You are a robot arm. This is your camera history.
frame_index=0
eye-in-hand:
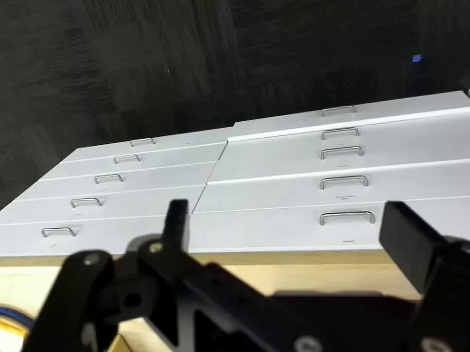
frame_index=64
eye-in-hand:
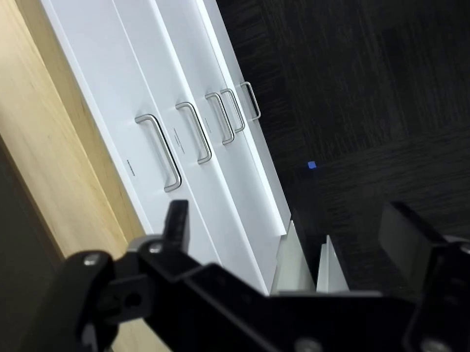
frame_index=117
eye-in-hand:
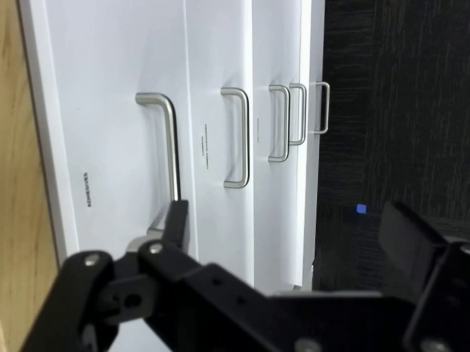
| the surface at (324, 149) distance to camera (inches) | 38.2 |
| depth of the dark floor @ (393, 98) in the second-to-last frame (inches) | 43.2 |
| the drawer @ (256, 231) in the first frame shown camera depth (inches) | 32.5 |
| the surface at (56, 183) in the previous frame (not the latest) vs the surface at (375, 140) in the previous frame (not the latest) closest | surface at (56, 183) in the previous frame (not the latest) |
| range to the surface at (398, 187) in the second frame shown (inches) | 46.2 |
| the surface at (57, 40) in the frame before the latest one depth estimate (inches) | 14.8 |
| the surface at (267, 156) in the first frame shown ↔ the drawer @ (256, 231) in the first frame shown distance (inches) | 14.7 |
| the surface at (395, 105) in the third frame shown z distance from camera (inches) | 34.8 |
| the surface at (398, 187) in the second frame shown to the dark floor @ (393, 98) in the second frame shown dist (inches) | 11.2 |
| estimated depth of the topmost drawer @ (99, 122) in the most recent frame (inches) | 8.6 |
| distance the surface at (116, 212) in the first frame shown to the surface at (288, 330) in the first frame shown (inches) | 41.6 |
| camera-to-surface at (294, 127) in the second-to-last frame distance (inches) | 46.9 |
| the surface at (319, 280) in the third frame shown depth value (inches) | 41.9 |
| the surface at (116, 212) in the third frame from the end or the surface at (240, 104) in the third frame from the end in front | surface at (116, 212) in the third frame from the end |
